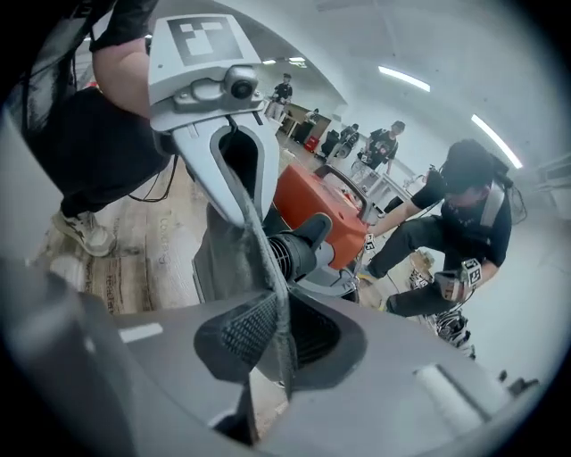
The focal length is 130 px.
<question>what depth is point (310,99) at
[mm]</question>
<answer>4194 millimeters</answer>
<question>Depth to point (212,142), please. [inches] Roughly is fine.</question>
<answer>3 inches</answer>
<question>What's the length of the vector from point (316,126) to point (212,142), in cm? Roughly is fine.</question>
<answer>562 centimeters</answer>
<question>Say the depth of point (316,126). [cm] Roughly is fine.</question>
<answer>430 centimeters</answer>
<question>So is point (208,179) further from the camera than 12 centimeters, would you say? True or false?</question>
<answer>false</answer>
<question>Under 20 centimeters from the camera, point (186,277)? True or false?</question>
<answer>false</answer>
